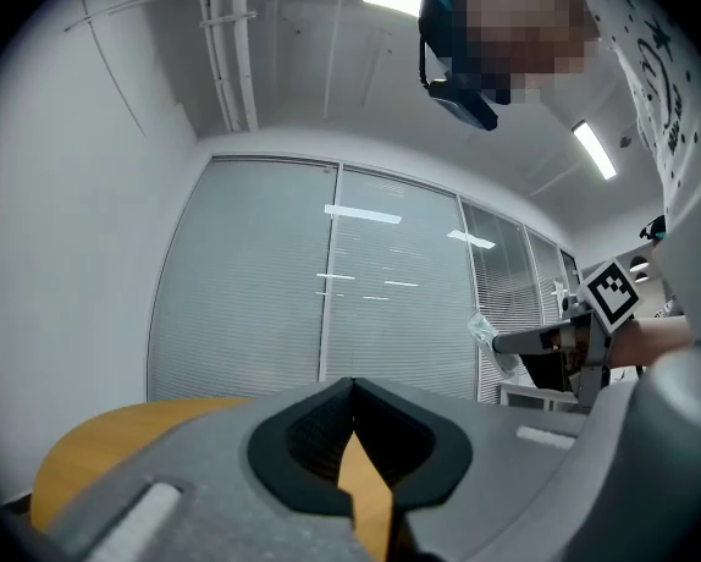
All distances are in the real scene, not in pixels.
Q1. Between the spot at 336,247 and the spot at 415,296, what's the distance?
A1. about 60.6 cm

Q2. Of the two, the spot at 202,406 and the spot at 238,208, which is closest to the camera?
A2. the spot at 202,406

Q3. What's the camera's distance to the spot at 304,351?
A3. about 94.7 cm

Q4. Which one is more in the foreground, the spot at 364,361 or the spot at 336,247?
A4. the spot at 364,361

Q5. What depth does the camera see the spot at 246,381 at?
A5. about 83.6 cm

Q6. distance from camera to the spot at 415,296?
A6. about 116.9 cm

